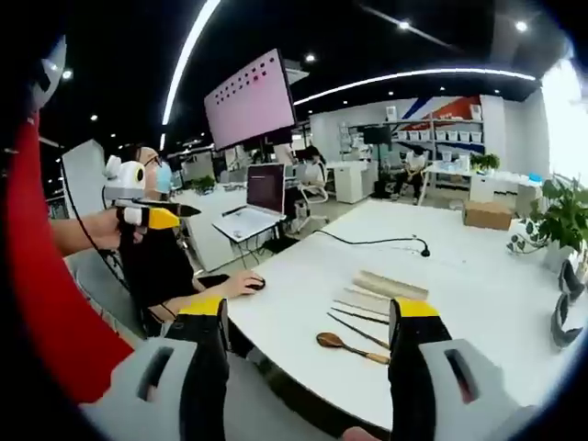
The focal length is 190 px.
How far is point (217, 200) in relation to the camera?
2.258m

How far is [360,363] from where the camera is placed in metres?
0.302

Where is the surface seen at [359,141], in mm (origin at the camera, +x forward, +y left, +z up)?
(5427, -1733, 2215)

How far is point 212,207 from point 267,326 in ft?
6.811

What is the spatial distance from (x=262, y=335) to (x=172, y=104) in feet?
15.441

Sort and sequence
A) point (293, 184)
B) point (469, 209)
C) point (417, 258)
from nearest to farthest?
point (417, 258) → point (469, 209) → point (293, 184)

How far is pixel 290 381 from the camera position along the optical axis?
11.72 inches

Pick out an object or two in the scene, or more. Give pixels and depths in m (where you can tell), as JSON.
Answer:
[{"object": "wooden spoon", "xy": [330, 340], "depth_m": 0.367}, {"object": "white table", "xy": [478, 303]}, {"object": "black cable", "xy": [377, 243]}, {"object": "beige rolled cutlery case", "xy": [390, 287], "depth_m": 0.492}, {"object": "mouse", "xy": [258, 285], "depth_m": 0.584}, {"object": "laptop", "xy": [250, 219], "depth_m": 0.940}]

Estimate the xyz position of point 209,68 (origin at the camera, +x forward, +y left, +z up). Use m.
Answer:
(2.354, 1.592, 2.528)

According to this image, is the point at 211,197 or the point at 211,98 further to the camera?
the point at 211,197

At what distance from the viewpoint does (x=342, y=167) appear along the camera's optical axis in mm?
4177

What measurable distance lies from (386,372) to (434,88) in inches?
274.31

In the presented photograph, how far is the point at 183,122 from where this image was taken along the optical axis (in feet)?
13.987

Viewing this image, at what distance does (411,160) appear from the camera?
420.7 cm

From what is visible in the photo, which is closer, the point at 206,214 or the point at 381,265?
the point at 381,265

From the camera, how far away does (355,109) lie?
5779 millimetres

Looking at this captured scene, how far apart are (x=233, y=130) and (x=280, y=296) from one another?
791 mm

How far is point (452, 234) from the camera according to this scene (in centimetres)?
70.0
